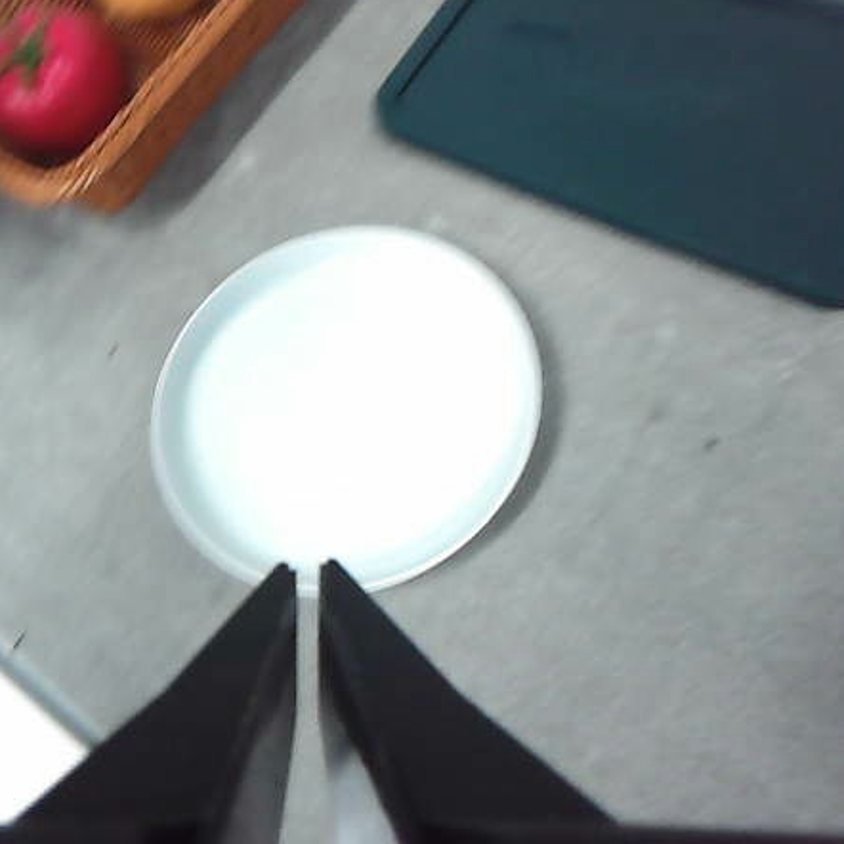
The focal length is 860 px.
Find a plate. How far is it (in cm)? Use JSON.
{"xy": [350, 396], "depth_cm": 41.6}
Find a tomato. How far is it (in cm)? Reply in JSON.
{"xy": [48, 75], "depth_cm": 48.5}
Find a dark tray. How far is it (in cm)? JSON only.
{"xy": [701, 109], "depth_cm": 42.3}
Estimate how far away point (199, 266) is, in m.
0.478
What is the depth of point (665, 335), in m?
0.387
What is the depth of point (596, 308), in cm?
40.1
